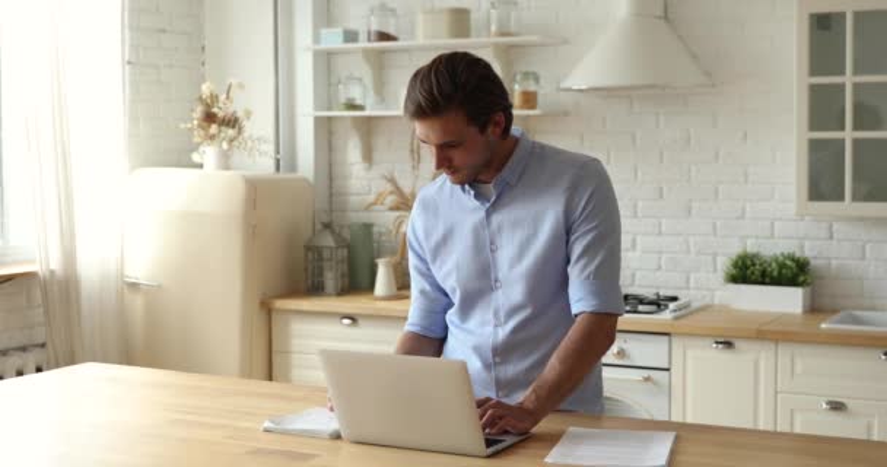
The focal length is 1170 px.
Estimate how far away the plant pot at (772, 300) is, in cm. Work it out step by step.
Opposite edges: (724, 296), (810, 300)
Actual size ≈ 33.9 cm
Size in the image = √((810 - 724)² + (300 - 296)²) = 86 px
Depth = focal length · actual size / size in the image = 1170 · 33.9 / 86 = 461.2 cm
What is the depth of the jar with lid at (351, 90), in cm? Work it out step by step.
Opposite edges: (351, 74), (351, 111)
Actual size ≈ 16.9 cm
Size in the image = 111 - 74 = 37 px
Depth = focal length · actual size / size in the image = 1170 · 16.9 / 37 = 534.4 cm
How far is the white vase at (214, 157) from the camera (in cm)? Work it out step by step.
Opposite edges: (201, 157), (230, 157)
Actual size ≈ 12.6 cm
Size in the image = 230 - 201 = 29 px
Depth = focal length · actual size / size in the image = 1170 · 12.6 / 29 = 508.3 cm
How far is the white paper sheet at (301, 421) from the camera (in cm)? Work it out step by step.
Opposite edges: (262, 425), (340, 433)
Actual size ≈ 17.6 cm
Size in the image = √((340 - 262)² + (433 - 425)²) = 78 px
Depth = focal length · actual size / size in the image = 1170 · 17.6 / 78 = 264.0 cm
